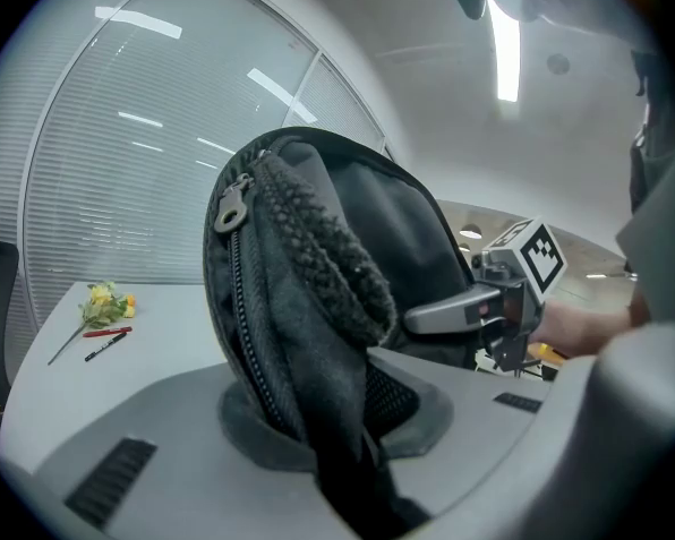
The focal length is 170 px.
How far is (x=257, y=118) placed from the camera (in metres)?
0.61

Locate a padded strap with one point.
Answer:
[332, 284]

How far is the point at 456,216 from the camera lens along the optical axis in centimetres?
302.6

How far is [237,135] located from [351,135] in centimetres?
94.6

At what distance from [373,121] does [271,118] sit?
3.740 ft

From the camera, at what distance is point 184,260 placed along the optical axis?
1.966 feet

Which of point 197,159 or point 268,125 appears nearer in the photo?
point 197,159

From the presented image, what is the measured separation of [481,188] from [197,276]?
3184mm

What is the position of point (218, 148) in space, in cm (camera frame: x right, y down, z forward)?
(-52.1, -53.2, 55.0)

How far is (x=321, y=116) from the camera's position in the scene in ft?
2.90

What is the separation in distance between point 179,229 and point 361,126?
1.57 m

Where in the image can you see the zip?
[233, 207]

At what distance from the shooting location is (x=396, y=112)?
1553 millimetres

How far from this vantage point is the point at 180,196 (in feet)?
1.67

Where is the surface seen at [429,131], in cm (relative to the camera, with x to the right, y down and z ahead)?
(153.4, -223.2, 212.3)

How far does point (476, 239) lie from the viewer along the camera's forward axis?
3354mm

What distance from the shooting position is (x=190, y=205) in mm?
555

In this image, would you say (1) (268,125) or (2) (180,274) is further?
(1) (268,125)

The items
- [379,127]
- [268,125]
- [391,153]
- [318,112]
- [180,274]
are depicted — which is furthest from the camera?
[391,153]
